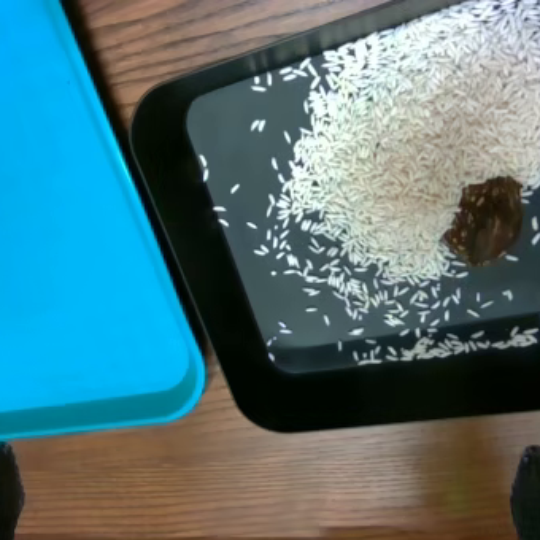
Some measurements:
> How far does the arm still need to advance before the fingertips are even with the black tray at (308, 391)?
17.6 centimetres
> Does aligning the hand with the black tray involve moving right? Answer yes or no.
yes
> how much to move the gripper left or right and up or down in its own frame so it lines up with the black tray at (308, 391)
right by 2.5 centimetres; down by 11.1 centimetres
